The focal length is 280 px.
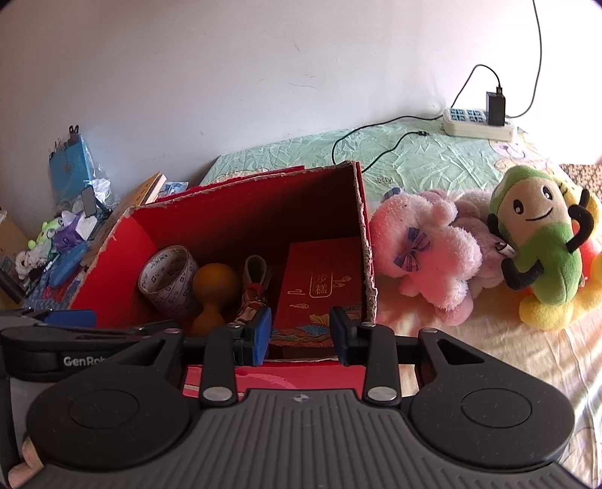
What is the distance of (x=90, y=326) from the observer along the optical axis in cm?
18.8

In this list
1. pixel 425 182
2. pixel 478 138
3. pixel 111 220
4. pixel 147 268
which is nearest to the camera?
pixel 147 268

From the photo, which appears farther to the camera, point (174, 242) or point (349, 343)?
point (174, 242)

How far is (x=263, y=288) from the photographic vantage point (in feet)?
0.930

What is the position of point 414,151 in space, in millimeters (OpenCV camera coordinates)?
(209, -175, 482)

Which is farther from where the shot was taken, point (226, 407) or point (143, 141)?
point (143, 141)

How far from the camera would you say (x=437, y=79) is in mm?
504

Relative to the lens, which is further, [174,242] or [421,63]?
[421,63]

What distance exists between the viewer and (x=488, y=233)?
201 mm

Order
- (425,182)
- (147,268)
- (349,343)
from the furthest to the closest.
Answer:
(425,182) → (147,268) → (349,343)

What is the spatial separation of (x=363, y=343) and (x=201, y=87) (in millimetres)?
670

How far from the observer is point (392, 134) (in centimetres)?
54.8

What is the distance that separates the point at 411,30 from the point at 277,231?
20.53 inches

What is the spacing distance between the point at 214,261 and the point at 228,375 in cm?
31.6

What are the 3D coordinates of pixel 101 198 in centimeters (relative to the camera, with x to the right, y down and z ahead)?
(-60.9, -13.7, 67.6)

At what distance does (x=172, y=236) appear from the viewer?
0.338 m

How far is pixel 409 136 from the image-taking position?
52.5cm

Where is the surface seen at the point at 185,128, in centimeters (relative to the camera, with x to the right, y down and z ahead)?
(-30.3, -29.5, 63.4)

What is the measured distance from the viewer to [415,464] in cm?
3.5

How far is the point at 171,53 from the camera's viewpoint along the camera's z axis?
0.492 metres

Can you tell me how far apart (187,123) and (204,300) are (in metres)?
0.527

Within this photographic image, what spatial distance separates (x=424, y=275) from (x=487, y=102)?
439mm

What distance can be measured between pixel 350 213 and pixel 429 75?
1.539 feet
